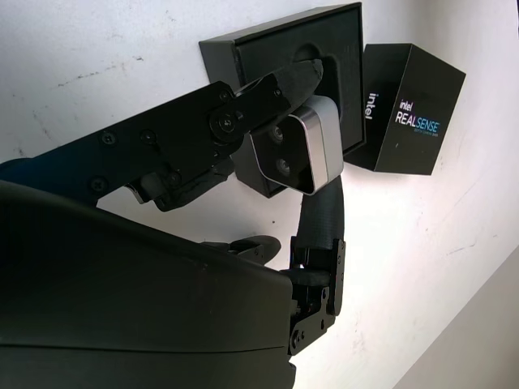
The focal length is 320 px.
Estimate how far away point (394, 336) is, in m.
0.47
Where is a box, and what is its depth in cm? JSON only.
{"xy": [411, 88], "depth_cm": 23.5}
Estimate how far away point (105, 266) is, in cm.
5.6
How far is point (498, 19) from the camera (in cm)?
34.8
